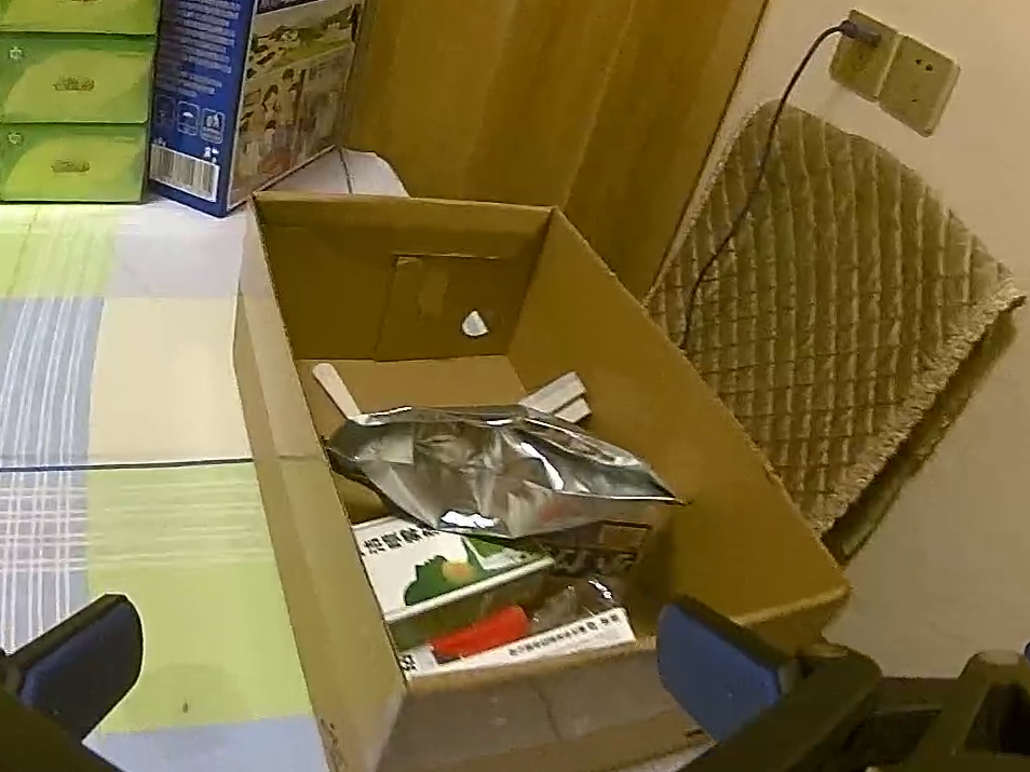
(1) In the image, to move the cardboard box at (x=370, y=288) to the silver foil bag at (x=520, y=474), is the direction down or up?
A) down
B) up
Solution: A
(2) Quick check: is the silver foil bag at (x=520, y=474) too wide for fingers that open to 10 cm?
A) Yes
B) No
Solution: B
